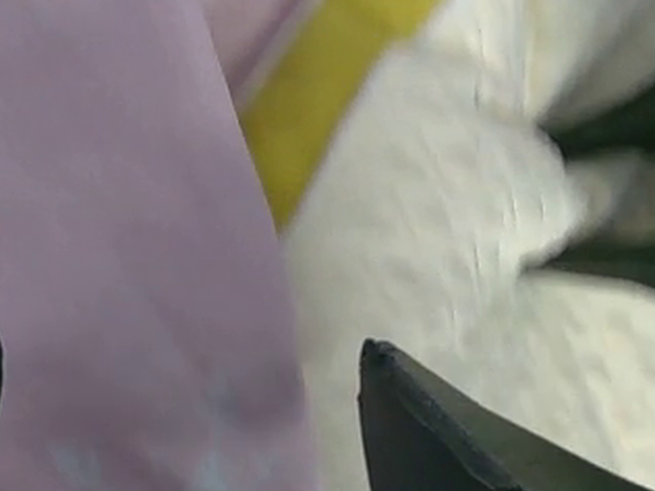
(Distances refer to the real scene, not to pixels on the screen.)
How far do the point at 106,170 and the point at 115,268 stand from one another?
2.6 centimetres

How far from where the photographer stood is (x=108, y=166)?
204mm

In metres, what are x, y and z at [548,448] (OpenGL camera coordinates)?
(0.025, -0.024, -0.098)

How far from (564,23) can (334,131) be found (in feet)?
0.234

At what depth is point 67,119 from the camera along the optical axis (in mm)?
200

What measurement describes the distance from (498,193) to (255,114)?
6.7 cm

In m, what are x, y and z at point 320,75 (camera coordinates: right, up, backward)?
(-0.002, 0.045, -0.216)

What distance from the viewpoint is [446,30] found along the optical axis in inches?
8.42

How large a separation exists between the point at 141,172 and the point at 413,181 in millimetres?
69

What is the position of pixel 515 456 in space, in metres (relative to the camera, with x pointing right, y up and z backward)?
(0.020, -0.023, -0.093)

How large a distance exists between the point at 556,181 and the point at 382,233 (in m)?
0.052

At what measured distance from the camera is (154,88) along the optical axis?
8.00 inches

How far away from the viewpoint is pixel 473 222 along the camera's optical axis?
0.216 m

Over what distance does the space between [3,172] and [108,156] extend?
0.027 meters

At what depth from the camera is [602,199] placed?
23.9cm

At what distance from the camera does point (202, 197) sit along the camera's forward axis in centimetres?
20.7

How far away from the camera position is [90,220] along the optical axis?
0.205 m

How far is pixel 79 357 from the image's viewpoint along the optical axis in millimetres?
210
